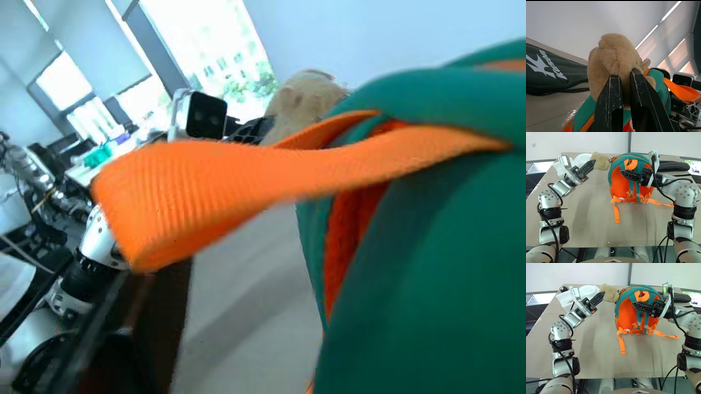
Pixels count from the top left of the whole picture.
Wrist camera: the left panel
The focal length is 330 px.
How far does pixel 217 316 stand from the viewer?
0.431 metres

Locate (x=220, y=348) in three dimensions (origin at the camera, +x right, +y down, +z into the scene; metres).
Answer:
(-0.046, 0.180, 0.386)

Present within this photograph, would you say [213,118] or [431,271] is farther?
[213,118]

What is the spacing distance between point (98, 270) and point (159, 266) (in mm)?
304

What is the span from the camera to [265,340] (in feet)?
1.200

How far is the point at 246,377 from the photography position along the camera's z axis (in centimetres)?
33.7

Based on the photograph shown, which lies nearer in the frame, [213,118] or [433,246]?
[433,246]

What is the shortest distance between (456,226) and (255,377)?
1.097ft

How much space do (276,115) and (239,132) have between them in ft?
0.152

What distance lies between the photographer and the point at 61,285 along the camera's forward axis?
315 millimetres

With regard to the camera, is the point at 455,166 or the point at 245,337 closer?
the point at 455,166

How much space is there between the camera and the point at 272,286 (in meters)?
0.429

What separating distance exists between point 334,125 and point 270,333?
340 millimetres

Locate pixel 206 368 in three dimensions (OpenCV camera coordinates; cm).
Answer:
(-6.0, 19.6, 36.9)

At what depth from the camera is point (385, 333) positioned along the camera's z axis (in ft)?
0.202

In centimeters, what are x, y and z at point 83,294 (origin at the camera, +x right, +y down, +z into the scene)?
(-16.9, 9.3, 30.9)

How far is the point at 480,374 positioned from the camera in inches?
1.92

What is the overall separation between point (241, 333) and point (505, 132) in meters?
0.386

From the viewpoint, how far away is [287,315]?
380mm

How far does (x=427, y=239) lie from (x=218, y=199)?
1.48 inches

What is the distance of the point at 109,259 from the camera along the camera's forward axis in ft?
1.032
